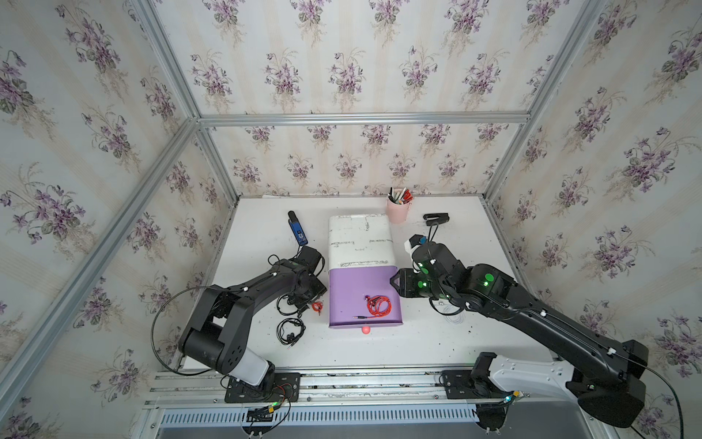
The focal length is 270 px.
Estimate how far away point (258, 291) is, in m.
0.517
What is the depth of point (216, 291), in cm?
47.0
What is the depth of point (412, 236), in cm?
65.3
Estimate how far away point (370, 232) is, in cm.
81.9
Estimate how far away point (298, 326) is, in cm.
85.7
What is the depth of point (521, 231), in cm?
106.7
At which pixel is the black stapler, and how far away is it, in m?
(440, 217), 1.130 m
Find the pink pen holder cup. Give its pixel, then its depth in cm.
(399, 202), 104.4 cm
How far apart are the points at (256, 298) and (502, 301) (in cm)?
43.4
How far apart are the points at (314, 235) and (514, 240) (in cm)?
82.6
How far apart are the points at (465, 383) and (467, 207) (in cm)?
72.9
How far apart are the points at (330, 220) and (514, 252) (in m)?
0.786
